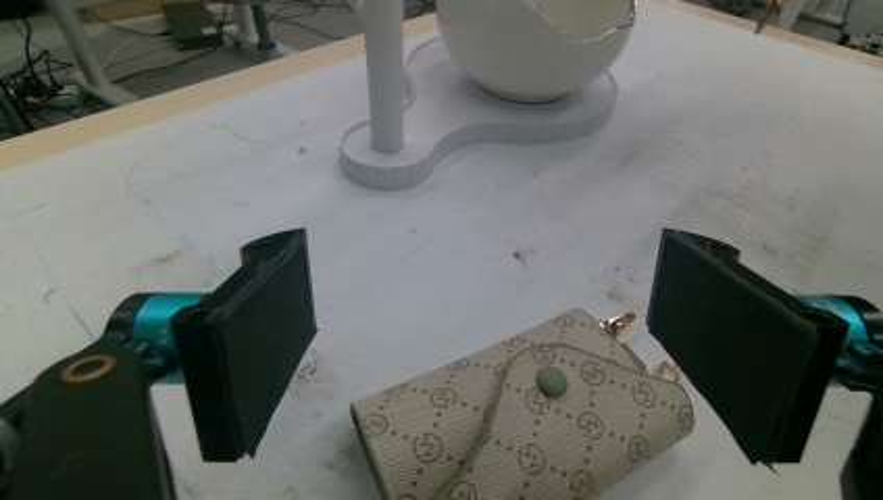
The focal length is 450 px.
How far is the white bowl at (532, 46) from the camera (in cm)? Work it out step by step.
Real size ≈ 11.2 cm
Opposite edges: (448, 51), (619, 51)
Apparent size = 619 - 448 = 171 px
Depth = focal length · real size / apparent size = 450 · 11.2 / 171 = 29.5 cm
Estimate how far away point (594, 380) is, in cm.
15.6
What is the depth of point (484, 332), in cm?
20.3
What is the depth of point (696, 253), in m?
0.088
